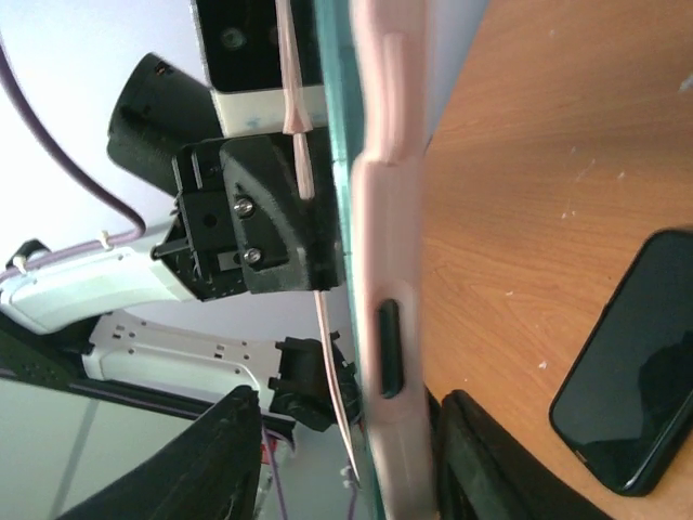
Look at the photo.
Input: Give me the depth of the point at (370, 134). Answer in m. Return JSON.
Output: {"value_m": 0.061}
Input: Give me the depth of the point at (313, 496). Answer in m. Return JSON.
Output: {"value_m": 0.647}
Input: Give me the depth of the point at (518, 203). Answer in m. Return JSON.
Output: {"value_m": 0.424}
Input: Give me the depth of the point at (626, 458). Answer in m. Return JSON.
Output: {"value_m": 0.235}
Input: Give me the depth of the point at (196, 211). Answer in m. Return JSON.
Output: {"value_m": 0.187}
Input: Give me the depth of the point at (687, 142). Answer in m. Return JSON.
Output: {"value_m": 0.278}
